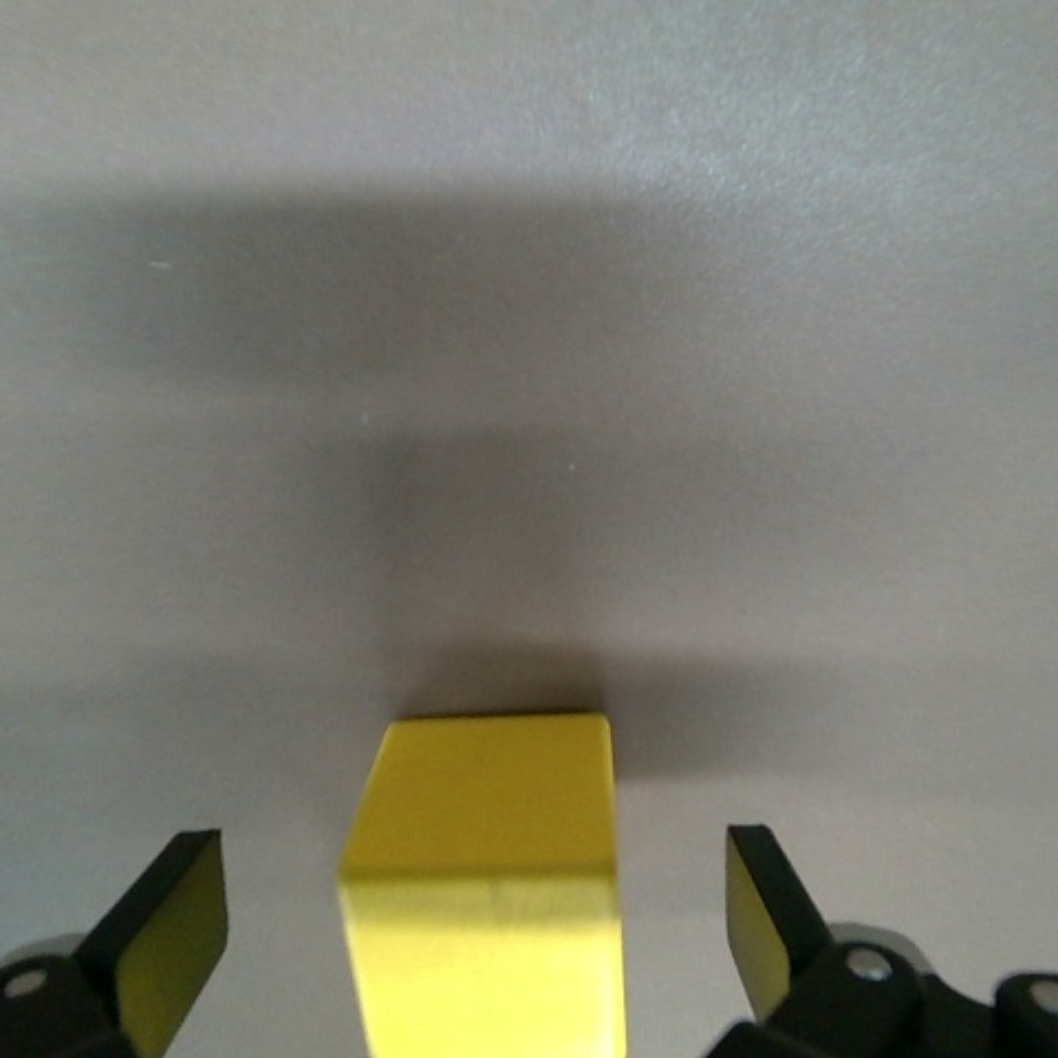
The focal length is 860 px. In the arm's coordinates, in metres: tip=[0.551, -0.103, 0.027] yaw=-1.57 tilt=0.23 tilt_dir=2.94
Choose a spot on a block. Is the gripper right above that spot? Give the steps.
Block: at (486, 904)
Going straight down, the gripper lands at: (476, 842)
Gap right in the picture ≈ 0.004 m
Gap up in the picture ≈ 0.005 m, after correcting for the viewing angle (in raw pixels, the point is below the landing spot)
Picture right, in the arm's axes = (cos(yaw), sin(yaw)) = (cos(-1.57), sin(-1.57)) = (0.001, -1.000)
Picture up, in the arm's axes = (-sin(yaw), cos(yaw)) = (1.000, 0.001)
Move = gap right × picture right + gap up × picture up = 0.004 × (0.001, -1.000) + 0.005 × (1.000, 0.001) = (0.005, -0.004) m
Goal = tip + move = (0.551, -0.103) + (0.005, -0.004) = (0.556, -0.107) m
Distance to move = √(0.005² + (-0.004)²) = 0.006 m
Lined up (within 0.02 m)? 0.006 < 0.02, so yes
